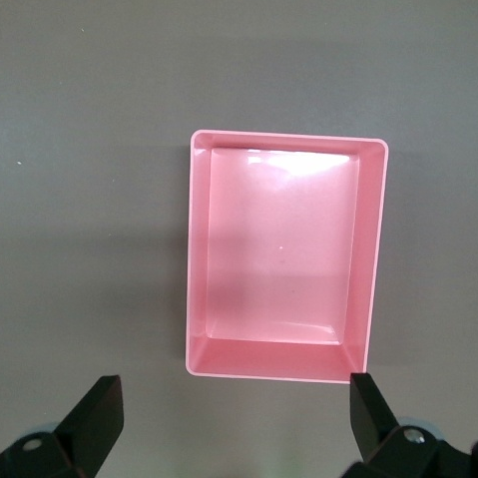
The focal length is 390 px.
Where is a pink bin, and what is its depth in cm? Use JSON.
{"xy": [284, 221], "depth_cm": 58.0}
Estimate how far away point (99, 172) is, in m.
0.573
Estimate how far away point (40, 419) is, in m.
0.639
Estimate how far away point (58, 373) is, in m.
0.625
